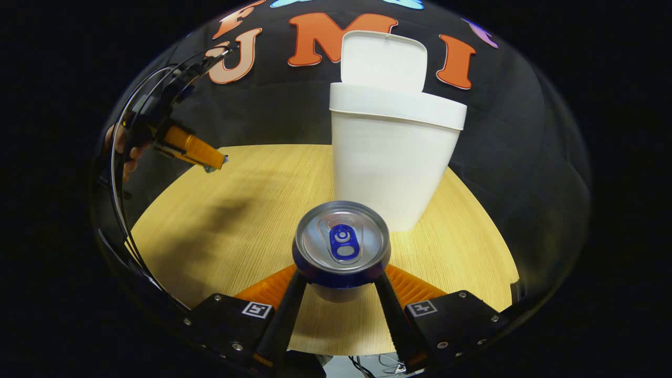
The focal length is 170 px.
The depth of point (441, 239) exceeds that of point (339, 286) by 36.5 cm.
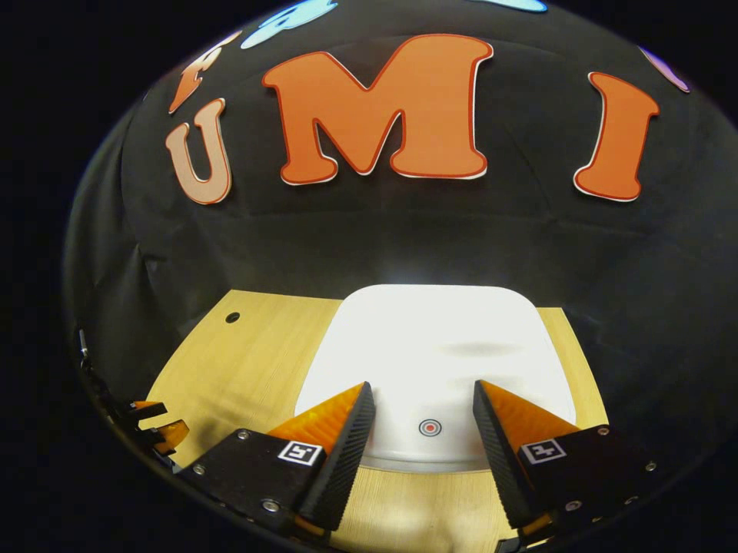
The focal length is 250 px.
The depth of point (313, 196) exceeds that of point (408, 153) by 10.8 cm.
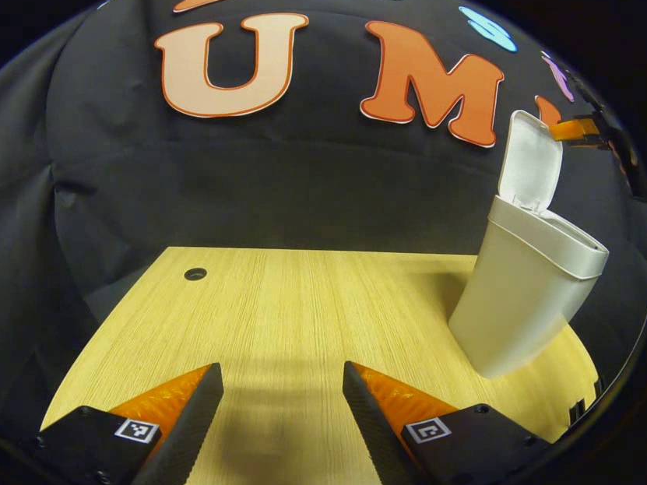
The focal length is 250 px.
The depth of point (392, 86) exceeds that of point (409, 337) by 5.1 cm.
